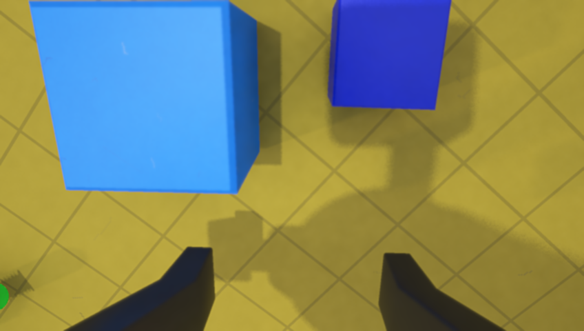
(1) Depth estimate for the cube seen at (387, 53), please. Roughly is fine. Reply in plain English.
Solution: From the viewpoint of this photo, the cube seen at (387, 53) is 0.09 metres away.
(2) Report the depth value at the spot at (60, 247). Roughly is fine. Reply in plain English.
Solution: Seen from the camera, the spot at (60, 247) lies at a depth of 0.15 metres.
(3) If you stretched a string from the spot at (60, 247) straight to the cube seen at (387, 53), how long would it be? Roughly is fine. Reply in plain English.
Solution: The segment joining the spot at (60, 247) and the cube seen at (387, 53) has a length of 0.15 metres.
